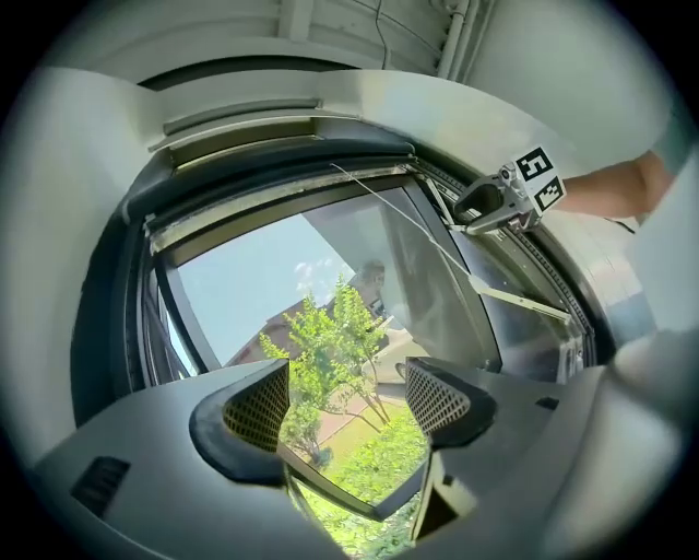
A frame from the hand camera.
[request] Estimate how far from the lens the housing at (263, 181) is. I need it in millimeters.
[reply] 248 mm.
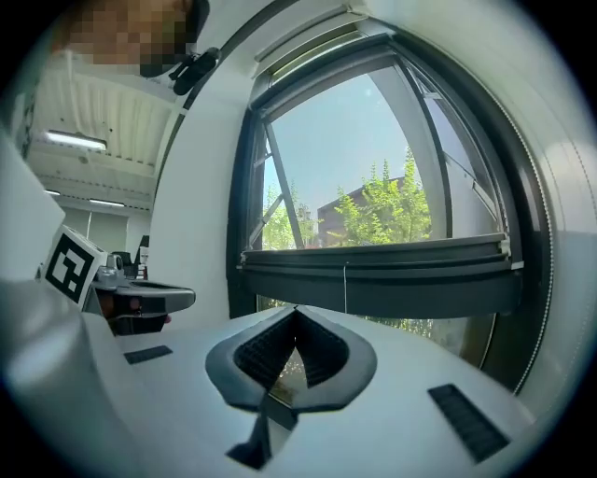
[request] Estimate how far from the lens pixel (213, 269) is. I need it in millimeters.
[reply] 409 mm.
